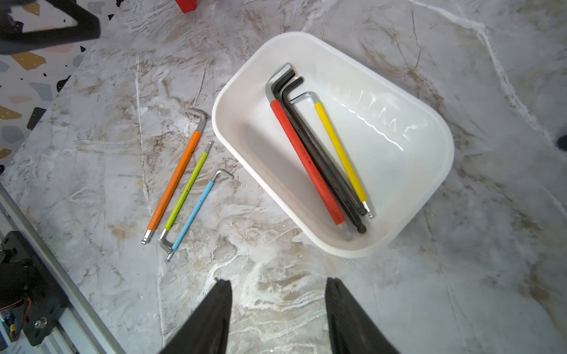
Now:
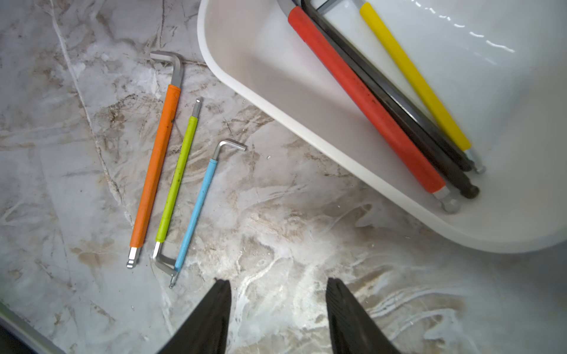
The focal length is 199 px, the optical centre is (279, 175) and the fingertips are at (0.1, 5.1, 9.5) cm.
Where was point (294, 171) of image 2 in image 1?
[260, 198]
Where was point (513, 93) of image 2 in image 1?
[397, 171]
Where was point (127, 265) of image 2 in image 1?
[142, 242]
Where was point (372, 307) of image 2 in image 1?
[293, 300]
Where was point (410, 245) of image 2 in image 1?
[324, 260]
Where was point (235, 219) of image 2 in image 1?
[217, 223]
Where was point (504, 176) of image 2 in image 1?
[385, 220]
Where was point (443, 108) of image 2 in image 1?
[353, 173]
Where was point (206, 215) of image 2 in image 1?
[199, 217]
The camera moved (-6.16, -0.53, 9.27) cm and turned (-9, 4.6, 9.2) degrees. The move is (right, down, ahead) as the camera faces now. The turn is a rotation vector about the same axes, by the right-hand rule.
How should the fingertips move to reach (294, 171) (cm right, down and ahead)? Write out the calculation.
Match in image 1: (260, 198)
Lens distortion: small
With the camera's turn undone = (260, 198) rotated by (9, -4.6, -9.2) degrees = (245, 171)
Disparity in x = 245 - 294 = -49 px
Pixels from centre = 245 - 279 = -34 px
Depth = (focal length · move right - pixels from centre · move ahead) / disparity = (199 · (-6.16) - (-34) · 9.27) / (-49) = (-1225.84 - (-315.18)) / (-49) = -910.66 / (-49) = 18.6 cm
Right of the camera = (x - centre x) · depth / focal length = (294 - 279) · 18.6 / 199 = 1.4 cm
Down from the camera = (y - centre y) · depth / focal length = (171 - 175) · 18.6 / 199 = -0.4 cm
Offset = (right, down, depth) - fingertips = (1.4, -0.4, 18.6) - (0.1, 5.1, 9.5) = (1.3, -5.5, 9.1) cm
Between the fingers? no
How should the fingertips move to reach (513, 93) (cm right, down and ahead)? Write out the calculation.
Match in image 1: (397, 171)
Lens distortion: small
With the camera's turn undone = (397, 171) rotated by (9, -4.6, -9.2) degrees = (374, 123)
Disparity in x = 374 - 513 = -139 px
Pixels from centre = 374 - 279 = 95 px
Depth = (focal length · move right - pixels from centre · move ahead) / disparity = (199 · (-6.16) - 95 · 9.27) / (-139) = (-1225.84 - 880.65) / (-139) = -2106.49 / (-139) = 15.2 cm
Right of the camera ≈ 18.0 cm
Down from the camera ≈ -5.9 cm
Offset = (right, down, depth) - fingertips = (18.0, -5.9, 15.2) - (0.1, 5.1, 9.5) = (17.9, -11.0, 5.7) cm
Between the fingers? no
